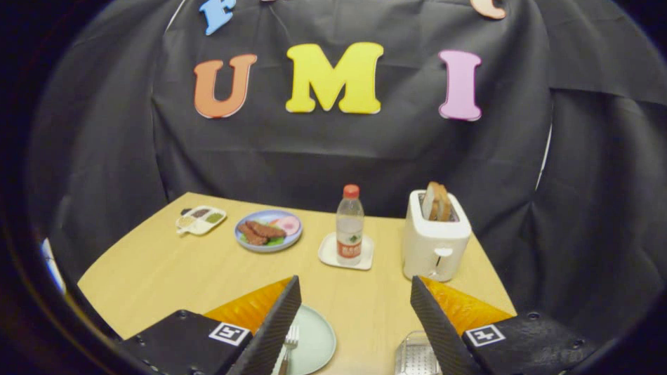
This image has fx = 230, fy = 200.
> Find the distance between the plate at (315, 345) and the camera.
30.9 cm
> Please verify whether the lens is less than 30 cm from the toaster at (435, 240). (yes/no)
no
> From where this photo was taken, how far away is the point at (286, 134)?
83.7 cm
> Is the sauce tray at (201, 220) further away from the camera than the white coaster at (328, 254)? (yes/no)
yes
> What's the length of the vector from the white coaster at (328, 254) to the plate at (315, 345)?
29.9 cm
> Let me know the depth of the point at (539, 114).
55.1 cm
